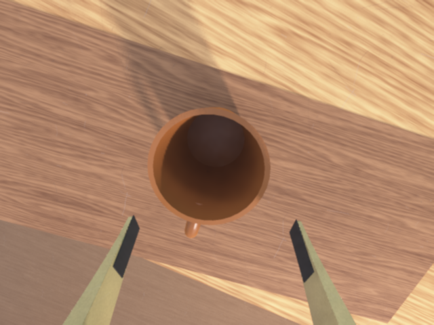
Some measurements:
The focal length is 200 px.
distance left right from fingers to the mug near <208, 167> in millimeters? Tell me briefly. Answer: Roughly 9mm left.
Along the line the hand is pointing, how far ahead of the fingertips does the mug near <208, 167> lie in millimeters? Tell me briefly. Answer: About 91mm along the axis.
